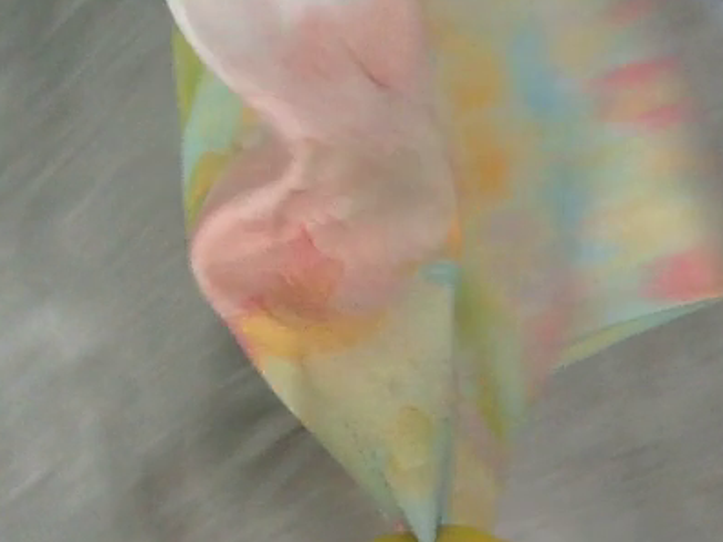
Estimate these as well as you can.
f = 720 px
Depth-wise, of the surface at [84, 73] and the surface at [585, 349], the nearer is the surface at [84, 73].
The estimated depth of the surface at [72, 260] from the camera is 26.5 centimetres.
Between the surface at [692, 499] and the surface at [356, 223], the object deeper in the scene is the surface at [692, 499].
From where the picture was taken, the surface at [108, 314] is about 26.4 centimetres away.
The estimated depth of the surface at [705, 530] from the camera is 33.4 centimetres.
